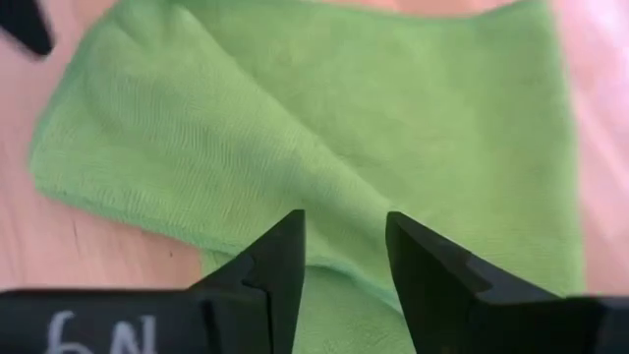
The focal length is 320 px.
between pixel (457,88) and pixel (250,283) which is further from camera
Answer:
pixel (457,88)
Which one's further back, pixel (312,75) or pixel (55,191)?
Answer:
pixel (312,75)
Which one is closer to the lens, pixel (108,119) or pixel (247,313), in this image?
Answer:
pixel (247,313)
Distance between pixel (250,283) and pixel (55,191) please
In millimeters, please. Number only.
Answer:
141
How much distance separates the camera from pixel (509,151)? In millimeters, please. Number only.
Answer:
192
